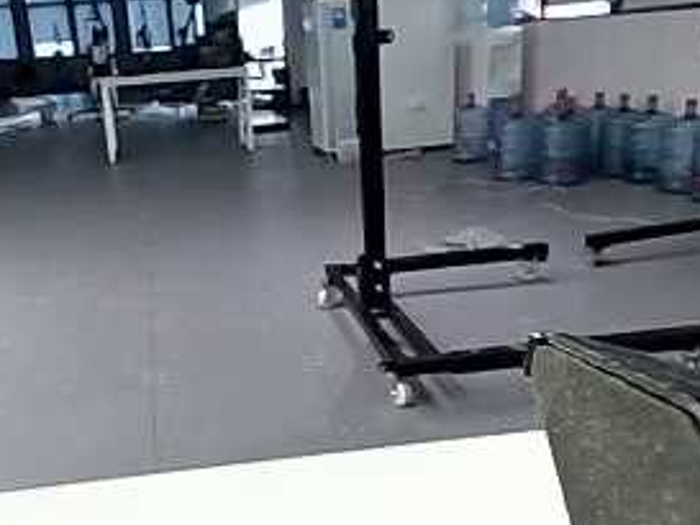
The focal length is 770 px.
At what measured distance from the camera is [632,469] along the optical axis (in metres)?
0.076

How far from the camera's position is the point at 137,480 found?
0.395 metres

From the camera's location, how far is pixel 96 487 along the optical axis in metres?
0.389

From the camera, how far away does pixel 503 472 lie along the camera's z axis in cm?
39.7

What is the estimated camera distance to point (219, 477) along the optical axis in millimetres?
396

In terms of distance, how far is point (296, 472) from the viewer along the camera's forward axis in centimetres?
40.0
